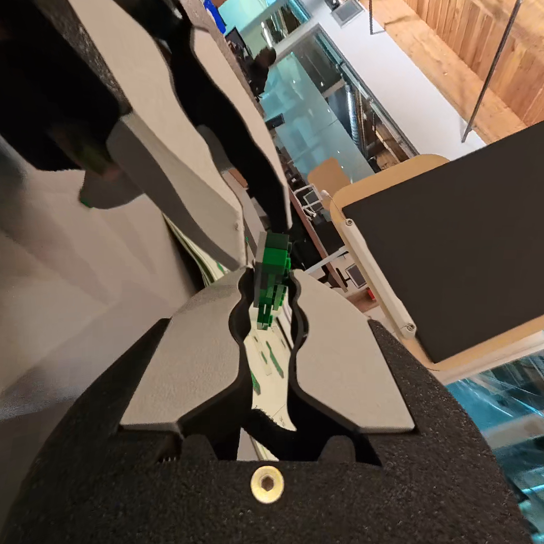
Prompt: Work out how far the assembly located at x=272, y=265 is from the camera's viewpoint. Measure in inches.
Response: 4.6 inches

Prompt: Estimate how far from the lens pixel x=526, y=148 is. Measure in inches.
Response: 19.6 inches

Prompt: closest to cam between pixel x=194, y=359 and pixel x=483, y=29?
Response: pixel x=194, y=359

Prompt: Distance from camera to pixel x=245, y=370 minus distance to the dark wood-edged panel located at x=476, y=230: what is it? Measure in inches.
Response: -14.9 inches

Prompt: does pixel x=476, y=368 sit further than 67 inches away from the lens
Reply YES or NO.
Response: YES

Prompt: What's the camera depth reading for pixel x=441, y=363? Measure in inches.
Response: 15.4 inches

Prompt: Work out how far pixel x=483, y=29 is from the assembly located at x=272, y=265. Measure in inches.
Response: 193.3 inches

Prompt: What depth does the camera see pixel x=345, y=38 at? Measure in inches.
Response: 189.5 inches

